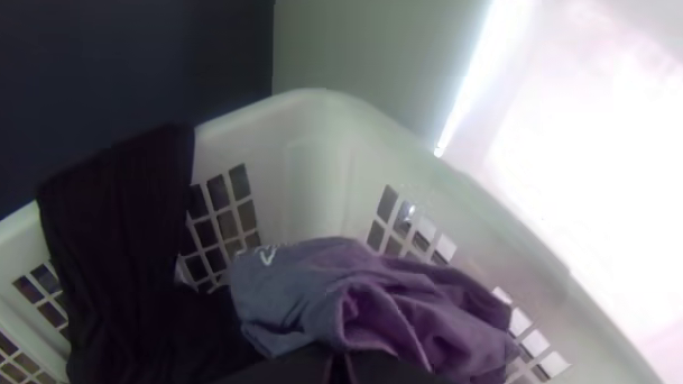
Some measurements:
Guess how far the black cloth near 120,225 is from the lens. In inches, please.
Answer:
Approximately 10 in.
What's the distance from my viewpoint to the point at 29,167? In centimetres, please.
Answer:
Around 71 cm.
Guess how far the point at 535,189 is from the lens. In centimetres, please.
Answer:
Somewhere near 50 cm.
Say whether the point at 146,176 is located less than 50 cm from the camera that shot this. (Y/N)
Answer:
Y
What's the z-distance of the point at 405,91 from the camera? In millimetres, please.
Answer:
651 mm, roughly.
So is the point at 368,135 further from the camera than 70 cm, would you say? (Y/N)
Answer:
N
